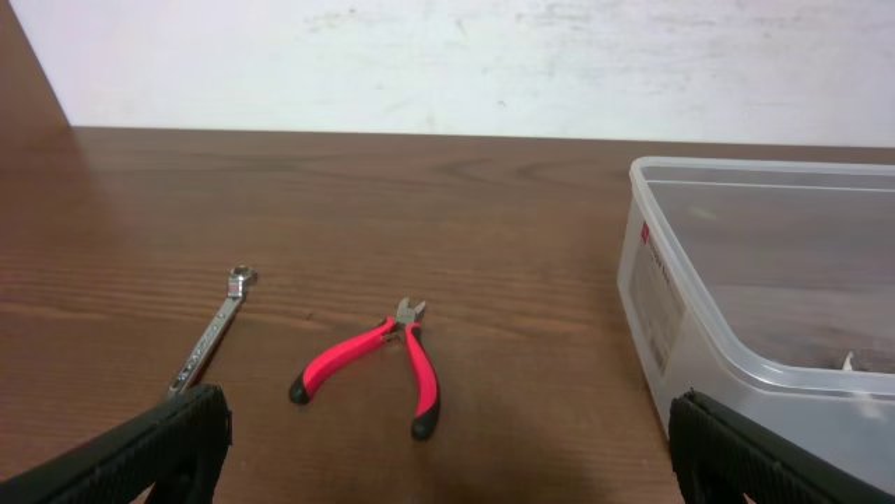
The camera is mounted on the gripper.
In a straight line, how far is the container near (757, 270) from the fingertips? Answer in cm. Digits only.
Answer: 34.5
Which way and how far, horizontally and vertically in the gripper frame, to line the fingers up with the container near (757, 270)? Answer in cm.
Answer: right by 23.5, down by 9.3
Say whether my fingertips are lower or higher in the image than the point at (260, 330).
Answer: lower
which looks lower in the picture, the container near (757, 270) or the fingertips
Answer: the fingertips
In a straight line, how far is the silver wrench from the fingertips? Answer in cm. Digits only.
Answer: 29.4
